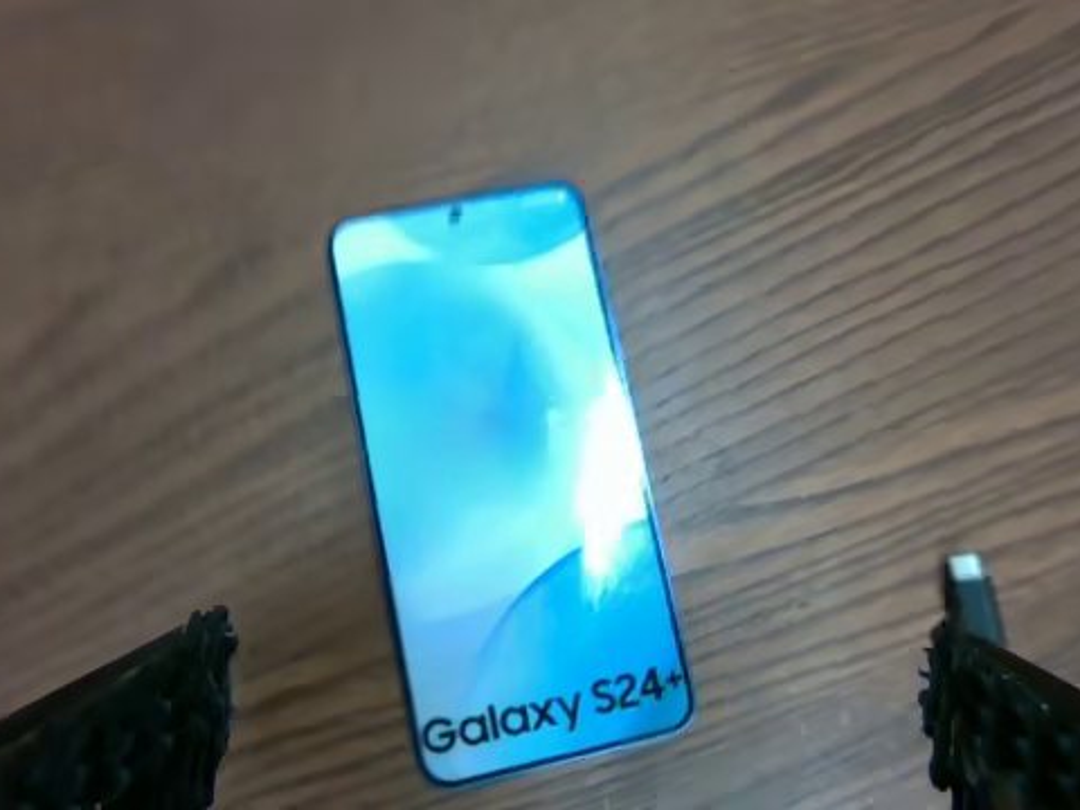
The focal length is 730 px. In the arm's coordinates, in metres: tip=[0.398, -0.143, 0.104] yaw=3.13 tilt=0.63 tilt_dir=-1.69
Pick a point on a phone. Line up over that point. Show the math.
Phone: at (518, 529)
Going straight down, the gripper lands at: (550, 594)
Gap right in the picture ≈ -0.009 m
Gap up in the picture ≈ 0.018 m
Picture right, in the arm's axes = (cos(yaw), sin(yaw)) = (cos(3.13), sin(3.13)) = (-1.000, 0.012)
Picture up, in the arm's axes = (-sin(yaw), cos(yaw)) = (-0.012, -1.000)
Move = gap right * picture right + gap up * picture up = -0.009 * (-1.000, 0.012) + 0.018 * (-0.012, -1.000) = (0.009, -0.018) m
Target = tip + move = (0.398, -0.143) + (0.009, -0.018) = (0.407, -0.161) m
Length of the move = sqrt(0.009^2 + (-0.018)^2) = 0.02012 m
Lined up already (within 0.02 m)? 0.02012 >= 0.02, so no
